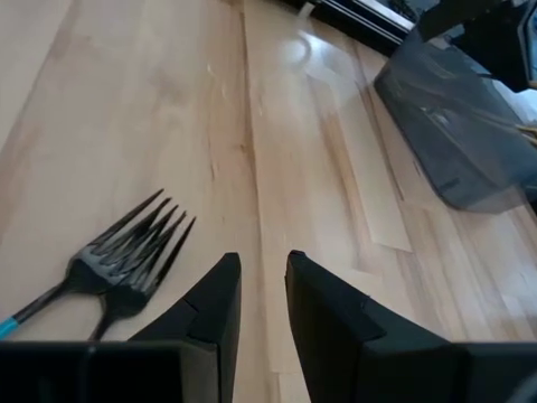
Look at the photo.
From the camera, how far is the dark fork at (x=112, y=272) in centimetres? About 16 cm
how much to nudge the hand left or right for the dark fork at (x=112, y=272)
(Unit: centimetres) 6 cm to the left
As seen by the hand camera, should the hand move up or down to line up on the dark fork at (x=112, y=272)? Down
